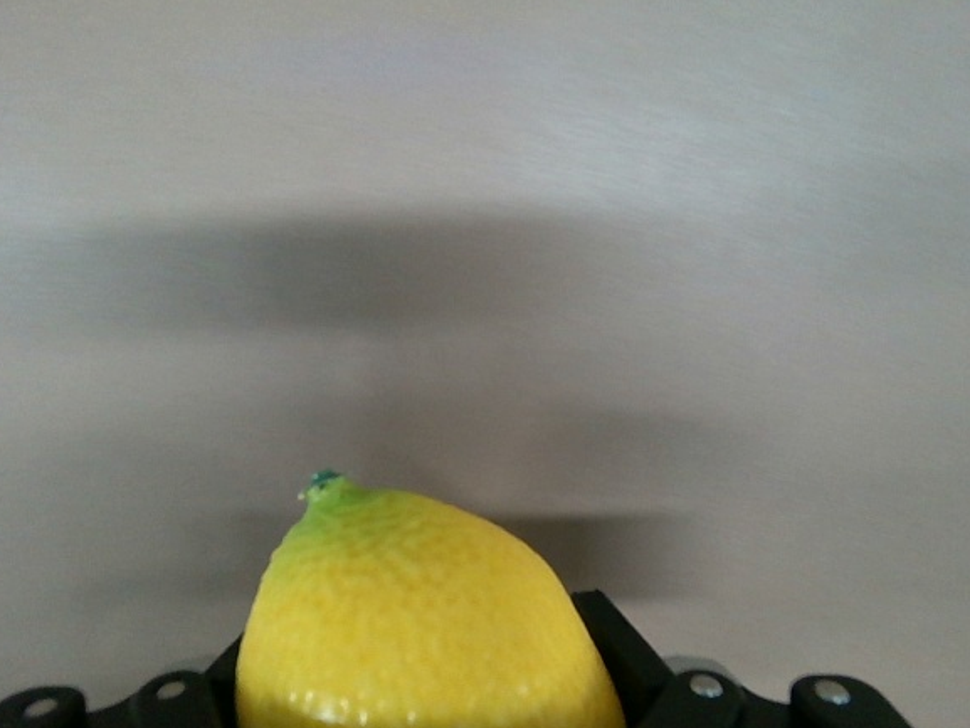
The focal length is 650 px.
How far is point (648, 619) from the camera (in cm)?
18.5
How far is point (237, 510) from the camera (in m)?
0.184
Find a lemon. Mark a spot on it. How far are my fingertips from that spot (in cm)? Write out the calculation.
Where the fingertips would meet: pixel (448, 602), depth ≈ 16.4 cm
Lemon: pixel (414, 636), depth ≈ 10.1 cm
Ahead = object depth − fingertip depth = 10.1 − 16.4 = -6.3 cm
Right of the fingertips ≈ -0.1 cm
Down from the fingertips ≈ -1.7 cm
Distance = √(ahead² + right² + down²) = √((-6.3)² + (-0.1)² + (-1.7)²) = 6.5 cm
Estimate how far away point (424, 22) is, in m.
0.154
